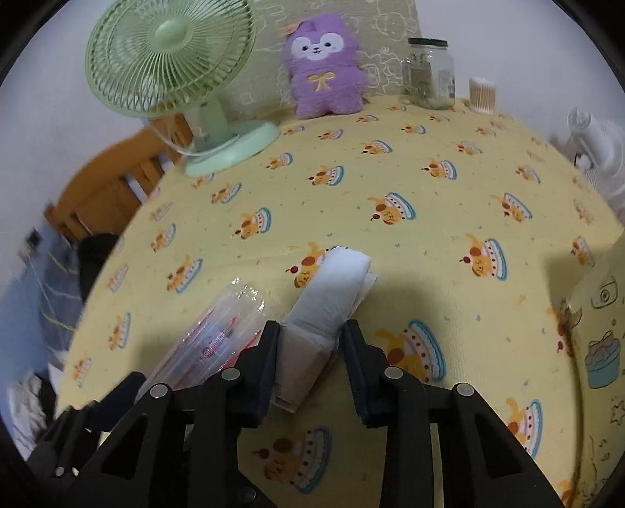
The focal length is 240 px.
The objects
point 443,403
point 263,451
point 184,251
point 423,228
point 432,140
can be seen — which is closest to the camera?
point 443,403

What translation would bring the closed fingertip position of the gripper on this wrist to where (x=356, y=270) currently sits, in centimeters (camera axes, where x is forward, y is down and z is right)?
(0.2, -3.5, 2.4)

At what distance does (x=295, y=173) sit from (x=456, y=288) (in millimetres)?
195

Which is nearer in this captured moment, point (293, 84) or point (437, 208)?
point (437, 208)

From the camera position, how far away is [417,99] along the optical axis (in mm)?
327

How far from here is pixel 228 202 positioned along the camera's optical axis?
0.793 feet

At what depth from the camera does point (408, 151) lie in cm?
23.1

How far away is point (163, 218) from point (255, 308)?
21.3 cm

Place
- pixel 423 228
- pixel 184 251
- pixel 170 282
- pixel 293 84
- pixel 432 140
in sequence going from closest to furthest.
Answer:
1. pixel 423 228
2. pixel 170 282
3. pixel 184 251
4. pixel 432 140
5. pixel 293 84

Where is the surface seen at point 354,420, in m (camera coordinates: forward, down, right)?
(0.097, 0.073, 0.021)

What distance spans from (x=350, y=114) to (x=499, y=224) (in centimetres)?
31.5

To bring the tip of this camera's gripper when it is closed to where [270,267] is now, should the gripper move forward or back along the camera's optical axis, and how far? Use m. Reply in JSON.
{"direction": "forward", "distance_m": 0.040}

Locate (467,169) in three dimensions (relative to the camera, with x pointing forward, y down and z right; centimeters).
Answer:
(19.3, -10.1, 16.0)

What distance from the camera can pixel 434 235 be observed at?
0.503 ft

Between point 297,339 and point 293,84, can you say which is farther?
point 293,84

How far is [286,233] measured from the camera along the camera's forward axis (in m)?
0.188

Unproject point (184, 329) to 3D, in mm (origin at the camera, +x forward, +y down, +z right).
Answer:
(153, 44, -91)

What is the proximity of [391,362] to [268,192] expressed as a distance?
0.194 meters

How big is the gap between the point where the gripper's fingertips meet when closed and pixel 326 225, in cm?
8.8

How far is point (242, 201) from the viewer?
235mm

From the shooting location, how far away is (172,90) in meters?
0.183

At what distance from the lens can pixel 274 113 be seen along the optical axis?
1.386 feet

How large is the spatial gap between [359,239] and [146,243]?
0.790 ft

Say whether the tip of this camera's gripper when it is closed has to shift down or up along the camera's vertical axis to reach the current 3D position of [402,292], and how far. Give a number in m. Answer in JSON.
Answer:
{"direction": "up", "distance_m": 0.022}

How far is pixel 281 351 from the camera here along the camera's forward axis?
0.108 meters

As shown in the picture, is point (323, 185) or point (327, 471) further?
point (323, 185)

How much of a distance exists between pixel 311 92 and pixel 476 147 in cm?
27.2
